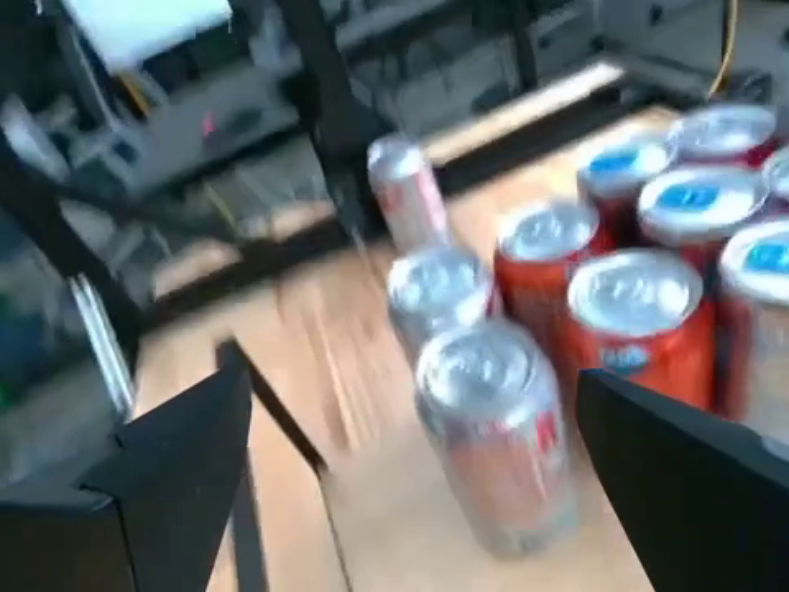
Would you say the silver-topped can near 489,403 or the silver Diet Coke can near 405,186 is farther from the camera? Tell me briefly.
The silver Diet Coke can is further away.

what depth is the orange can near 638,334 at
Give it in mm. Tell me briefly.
218 millimeters.

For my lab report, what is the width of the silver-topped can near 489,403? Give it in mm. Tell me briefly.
59 millimeters

